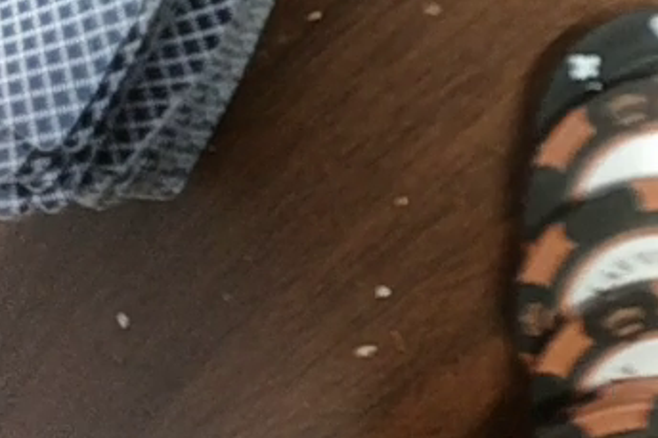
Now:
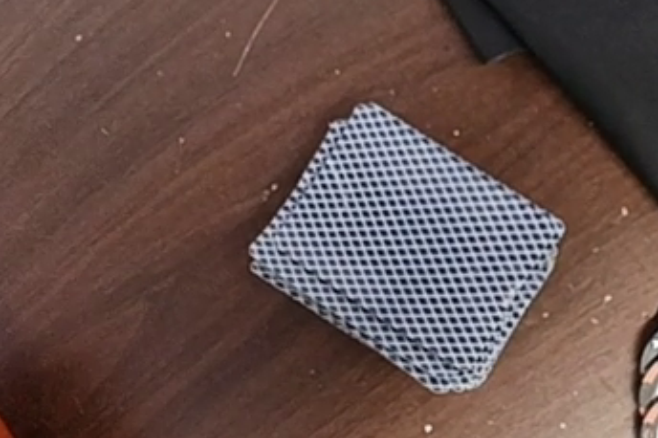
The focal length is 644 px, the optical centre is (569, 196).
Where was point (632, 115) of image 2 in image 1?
out of view
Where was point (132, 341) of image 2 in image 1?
out of view
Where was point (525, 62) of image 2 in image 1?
out of view
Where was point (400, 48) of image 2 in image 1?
out of view
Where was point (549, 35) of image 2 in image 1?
out of view
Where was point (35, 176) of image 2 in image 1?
out of view
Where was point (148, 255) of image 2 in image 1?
out of view
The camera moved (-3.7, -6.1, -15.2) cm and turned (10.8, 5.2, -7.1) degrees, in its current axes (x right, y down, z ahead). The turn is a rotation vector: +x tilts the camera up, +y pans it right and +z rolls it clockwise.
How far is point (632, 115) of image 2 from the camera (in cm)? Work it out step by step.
Same point in image 1: out of view, so can't triangulate
Depth ~ 24.9 cm
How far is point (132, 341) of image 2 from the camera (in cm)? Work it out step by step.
Same point in image 1: out of view, so can't triangulate
Depth ~ 22.9 cm
